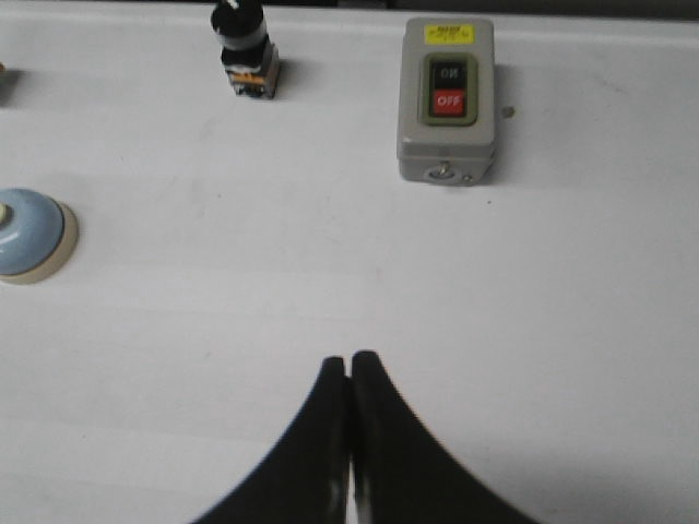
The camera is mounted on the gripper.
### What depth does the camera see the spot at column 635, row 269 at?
0.335 m

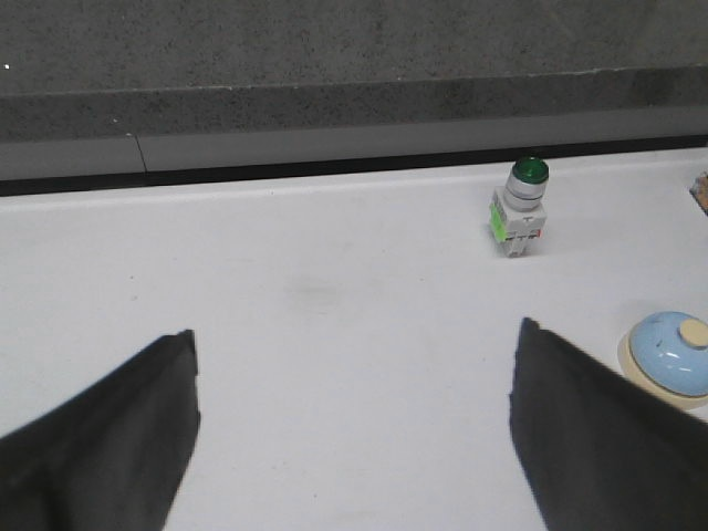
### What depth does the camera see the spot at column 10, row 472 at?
0.060 m

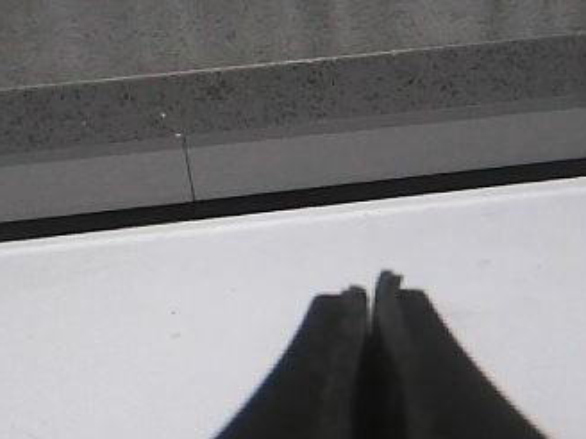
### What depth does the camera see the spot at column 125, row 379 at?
0.422 m

